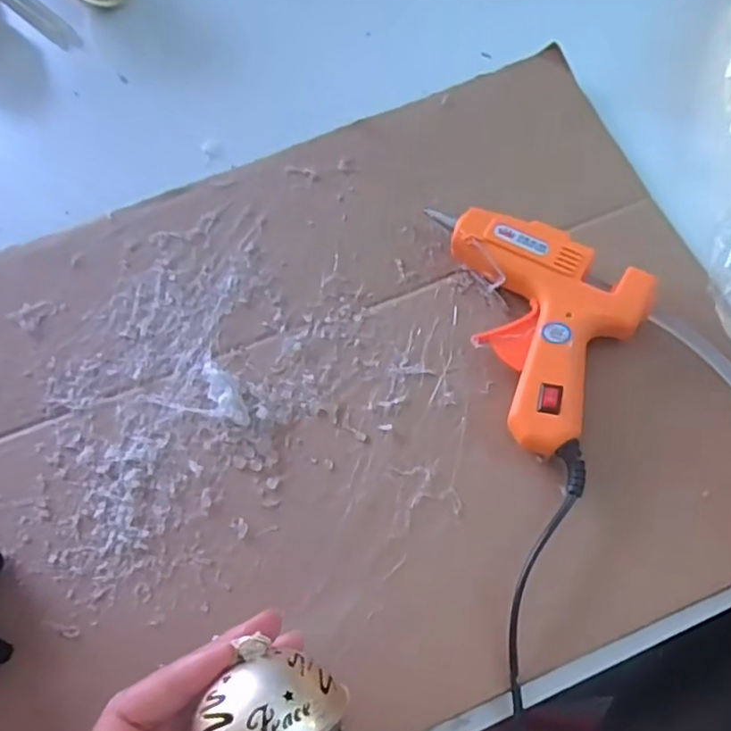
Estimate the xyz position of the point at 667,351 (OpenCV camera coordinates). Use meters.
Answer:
(0.160, -0.008, 0.333)

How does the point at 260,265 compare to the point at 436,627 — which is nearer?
the point at 436,627

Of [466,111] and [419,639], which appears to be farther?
[466,111]

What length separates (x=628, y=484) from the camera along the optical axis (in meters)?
0.311

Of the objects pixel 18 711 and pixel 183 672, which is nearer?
pixel 183 672

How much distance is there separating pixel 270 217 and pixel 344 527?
19.6cm

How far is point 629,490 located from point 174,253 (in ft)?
0.947

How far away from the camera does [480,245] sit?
35.1 cm

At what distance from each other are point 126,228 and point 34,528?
179mm

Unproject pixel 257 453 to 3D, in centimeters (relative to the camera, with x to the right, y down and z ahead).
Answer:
(-5.6, 4.7, 34.6)

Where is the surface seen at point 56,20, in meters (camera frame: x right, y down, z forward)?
(-0.207, -0.232, 0.488)

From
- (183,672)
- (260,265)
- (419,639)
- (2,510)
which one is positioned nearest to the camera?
(183,672)

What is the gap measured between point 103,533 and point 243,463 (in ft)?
0.254

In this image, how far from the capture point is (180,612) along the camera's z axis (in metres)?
0.315

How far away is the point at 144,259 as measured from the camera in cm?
40.2

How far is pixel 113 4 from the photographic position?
0.487 meters

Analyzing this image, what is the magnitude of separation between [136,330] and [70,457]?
0.078 m

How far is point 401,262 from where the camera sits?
384 millimetres

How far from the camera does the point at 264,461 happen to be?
34.4 cm

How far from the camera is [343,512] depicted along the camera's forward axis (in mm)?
326

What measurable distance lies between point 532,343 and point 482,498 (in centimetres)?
8.4

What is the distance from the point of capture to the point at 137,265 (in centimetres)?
40.0

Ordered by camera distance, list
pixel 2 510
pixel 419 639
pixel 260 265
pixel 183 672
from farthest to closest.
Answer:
pixel 260 265, pixel 2 510, pixel 419 639, pixel 183 672
